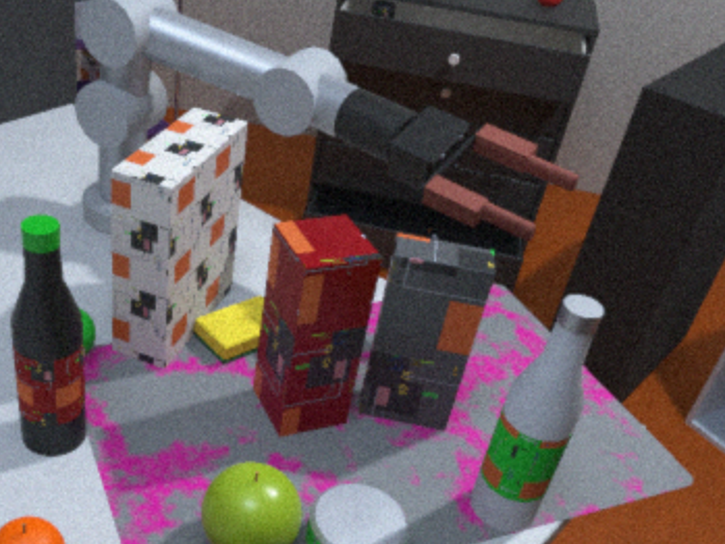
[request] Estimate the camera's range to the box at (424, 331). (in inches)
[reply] 32.2in
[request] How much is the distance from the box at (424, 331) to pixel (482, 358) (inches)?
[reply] 7.8in
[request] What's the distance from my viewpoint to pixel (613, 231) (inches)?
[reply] 81.1in
